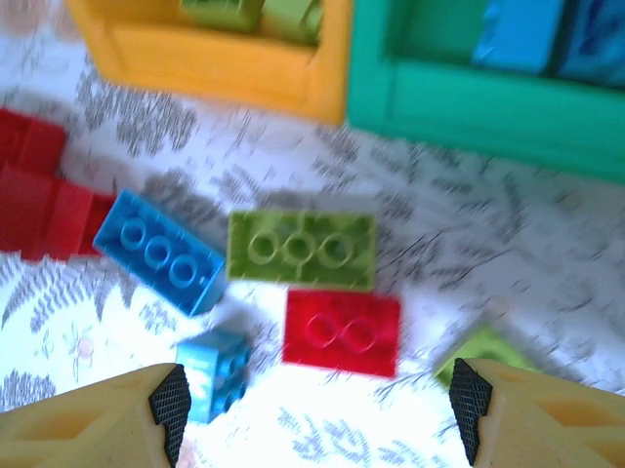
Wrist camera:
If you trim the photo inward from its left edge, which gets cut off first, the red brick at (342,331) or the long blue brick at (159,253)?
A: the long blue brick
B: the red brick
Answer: A
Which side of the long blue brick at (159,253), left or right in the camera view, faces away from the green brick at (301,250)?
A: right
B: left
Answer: B
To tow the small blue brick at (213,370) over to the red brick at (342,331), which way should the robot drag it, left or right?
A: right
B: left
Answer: A
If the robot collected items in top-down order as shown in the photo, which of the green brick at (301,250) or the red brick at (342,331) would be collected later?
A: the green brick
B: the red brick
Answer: B
